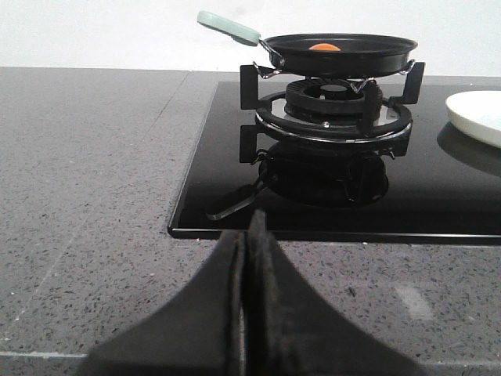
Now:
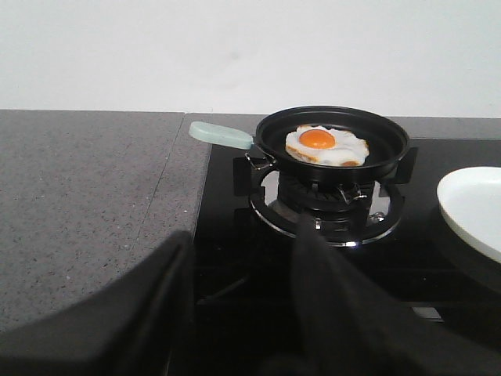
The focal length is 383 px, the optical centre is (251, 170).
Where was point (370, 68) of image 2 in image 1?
[373, 23]
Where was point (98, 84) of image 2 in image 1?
[104, 39]
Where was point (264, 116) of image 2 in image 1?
hidden
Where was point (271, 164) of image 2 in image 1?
[278, 70]
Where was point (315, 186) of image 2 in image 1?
[323, 88]
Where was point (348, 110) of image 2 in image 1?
[354, 37]
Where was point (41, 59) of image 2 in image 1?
[49, 13]
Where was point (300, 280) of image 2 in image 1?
on the gripper
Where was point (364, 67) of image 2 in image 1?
[367, 22]
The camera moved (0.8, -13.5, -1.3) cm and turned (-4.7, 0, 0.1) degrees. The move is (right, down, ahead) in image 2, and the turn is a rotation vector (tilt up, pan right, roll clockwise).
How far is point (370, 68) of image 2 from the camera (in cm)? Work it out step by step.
Match in image 1: (373, 23)
Lens distortion: small
Without the rotation = (373, 23) rotated by (4.7, 0, -0.1) degrees = (377, -15)
Disparity in y = -15 - 68 = -83 px
Pixels from centre = -15 - 170 = -185 px
Depth = (focal length * move down - pixels from centre * move ahead) / disparity = (383 * (-13.5) - (-185) * (-1.3)) / (-83) = (-5170.5 - 240.5) / (-83) = -5411 / (-83) = 65.2 cm
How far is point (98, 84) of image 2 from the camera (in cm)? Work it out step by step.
Match in image 1: (104, 39)
Lens distortion: small
Without the rotation = (104, 39) rotated by (4.7, 0, -0.1) degrees = (99, 3)
Disparity in y = 3 - 84 = -81 px
Pixels from centre = 3 - 170 = -167 px
Depth = (focal length * move down - pixels from centre * move ahead) / disparity = (383 * (-13.5) - (-167) * (-1.3)) / (-81) = (-5170.5 - 217.1) / (-81) = -5387.6 / (-81) = 66.5 cm
